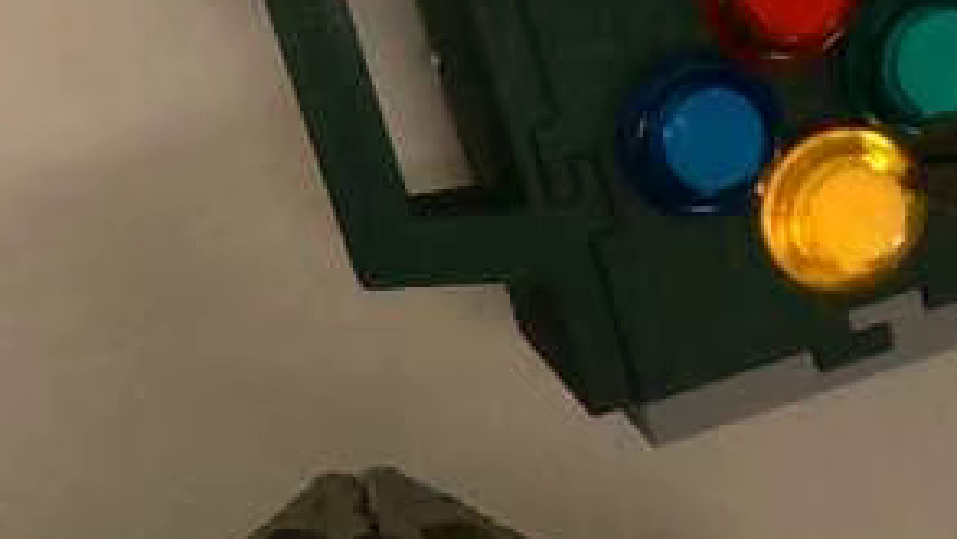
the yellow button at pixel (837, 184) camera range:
27.7 centimetres
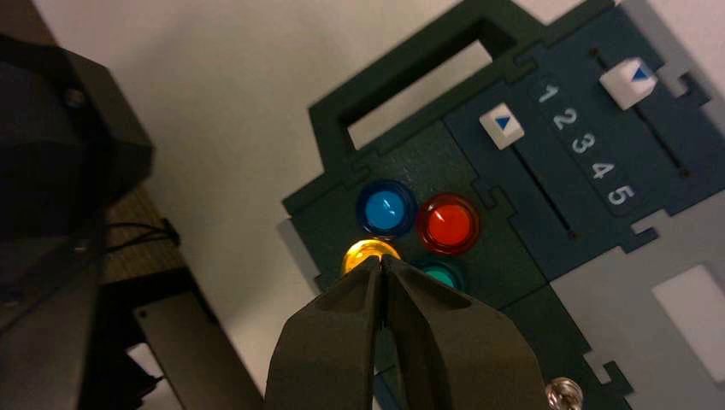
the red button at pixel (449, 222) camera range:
18.0 centimetres
